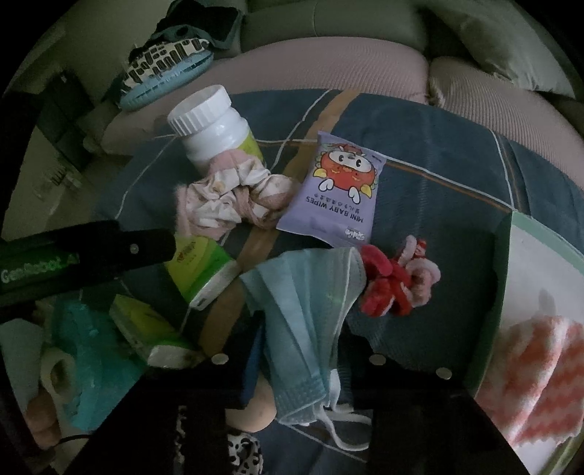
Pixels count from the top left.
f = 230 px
depth from camera for point (189, 154)
I need it in centimetres.
14.7 centimeters

depth from camera for point (432, 340)
I need it in centimetres.
9.6 centimeters

depth from camera for point (204, 276)
I need it in centimetres.
13.2 centimeters

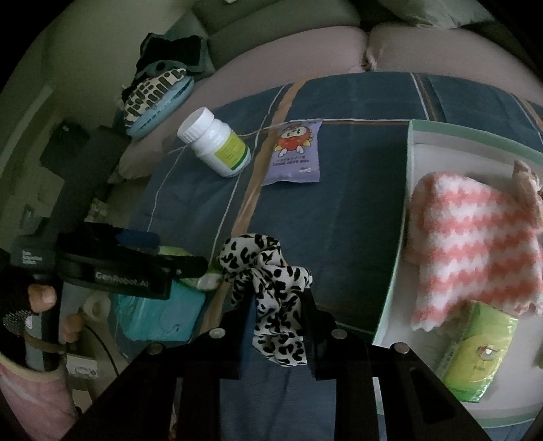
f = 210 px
depth from camera for point (240, 248)
I need it in centimetres.
13.6 centimeters

depth from camera for point (445, 166)
I need it in centimetres.
13.6 centimeters

depth from camera for point (140, 127)
I need it in centimetres.
73.1 centimeters

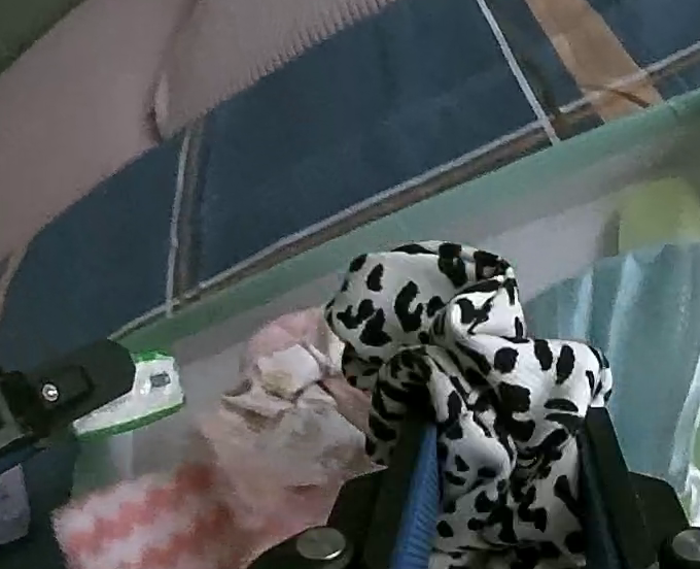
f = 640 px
depth from camera for point (698, 287)
I need it in centimetres.
13.2 centimeters

depth from camera for point (299, 262)
I need it in centimetres.
23.4 centimeters

depth from camera for point (659, 216)
I need it in centimetres.
18.3 centimeters

